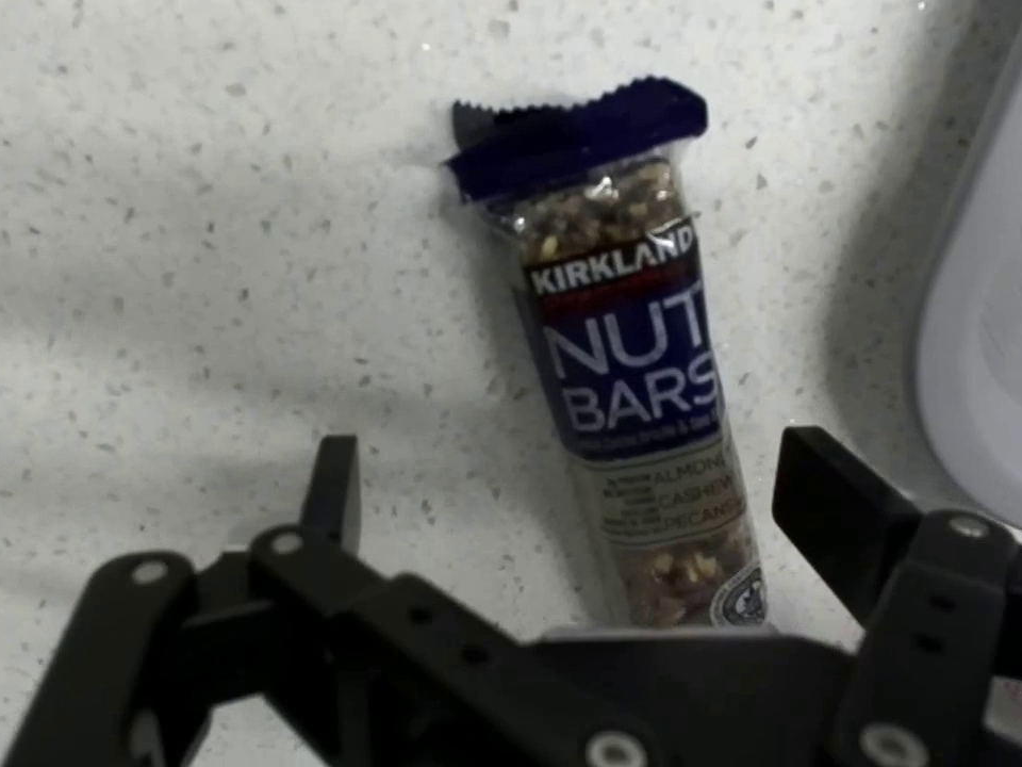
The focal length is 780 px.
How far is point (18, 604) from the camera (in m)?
0.204
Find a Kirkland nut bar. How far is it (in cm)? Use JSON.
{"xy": [564, 172], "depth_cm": 13.8}
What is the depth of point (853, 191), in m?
0.152
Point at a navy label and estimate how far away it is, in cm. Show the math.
Position in the image: (611, 299)
Edges: (540, 373), (707, 325)
Apparent size = √((707 − 540)² + (373 − 325)²) = 174 px
Actual size ≈ 3.3 cm
Distance = focal length × actual size / apparent size = 780 × 3.3 / 174 = 14.8 cm
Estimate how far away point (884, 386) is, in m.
0.171
